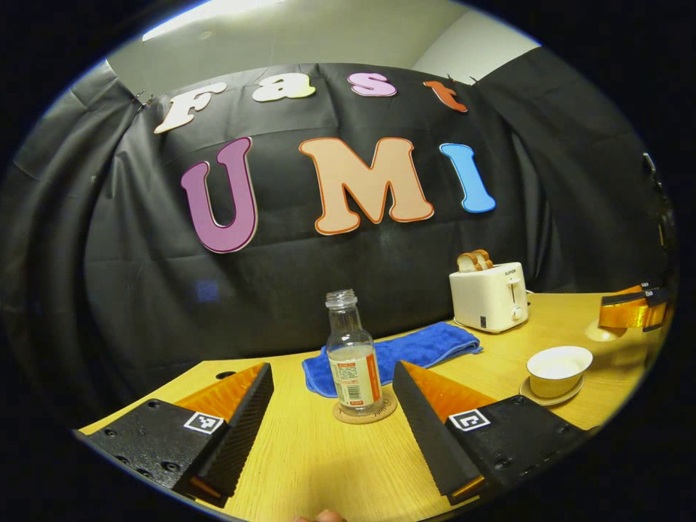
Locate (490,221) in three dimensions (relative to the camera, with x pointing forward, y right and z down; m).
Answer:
(0.647, 0.468, -0.147)

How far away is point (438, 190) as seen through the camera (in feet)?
2.04

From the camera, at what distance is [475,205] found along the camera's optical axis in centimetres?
63.9

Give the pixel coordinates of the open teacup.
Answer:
[558,361]

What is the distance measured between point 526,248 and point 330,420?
2.730ft

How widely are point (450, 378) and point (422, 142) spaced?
0.73 m

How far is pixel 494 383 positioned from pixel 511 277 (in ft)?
0.87

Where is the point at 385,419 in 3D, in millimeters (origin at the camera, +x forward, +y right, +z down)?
(233, 53, 232)

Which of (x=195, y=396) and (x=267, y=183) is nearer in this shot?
(x=195, y=396)

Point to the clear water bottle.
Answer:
(352, 359)

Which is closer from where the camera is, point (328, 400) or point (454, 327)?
point (328, 400)

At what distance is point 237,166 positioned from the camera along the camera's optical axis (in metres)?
0.47

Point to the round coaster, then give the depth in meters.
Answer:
(365, 415), 0.242 meters

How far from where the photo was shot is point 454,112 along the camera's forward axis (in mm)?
664

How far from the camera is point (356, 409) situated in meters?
0.24

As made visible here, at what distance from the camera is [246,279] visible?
0.53 m

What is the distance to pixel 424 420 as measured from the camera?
80 mm

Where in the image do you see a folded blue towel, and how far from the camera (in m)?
(397, 351), 0.411 m

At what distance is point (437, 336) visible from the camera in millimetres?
447

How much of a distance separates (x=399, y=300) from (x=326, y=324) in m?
0.20

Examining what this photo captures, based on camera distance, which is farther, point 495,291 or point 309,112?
point 309,112
